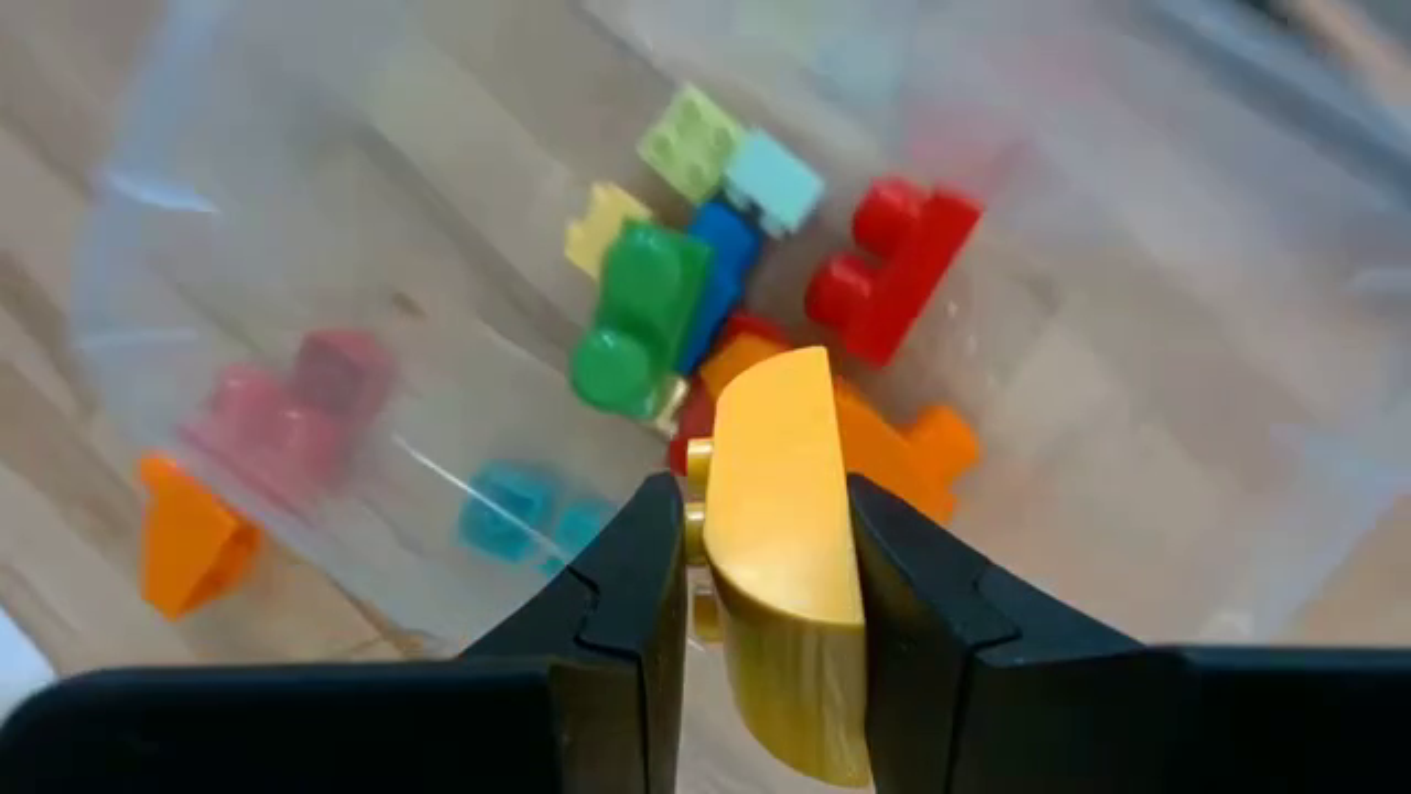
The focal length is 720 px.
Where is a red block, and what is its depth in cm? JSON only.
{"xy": [913, 223], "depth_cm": 24.5}
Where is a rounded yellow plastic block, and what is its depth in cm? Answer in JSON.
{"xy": [781, 559], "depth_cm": 8.9}
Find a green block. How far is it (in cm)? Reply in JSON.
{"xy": [688, 144], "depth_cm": 26.1}
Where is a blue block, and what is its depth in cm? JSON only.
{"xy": [722, 230], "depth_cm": 25.7}
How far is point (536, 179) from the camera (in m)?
0.298
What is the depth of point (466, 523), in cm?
30.1
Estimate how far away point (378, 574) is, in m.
0.335
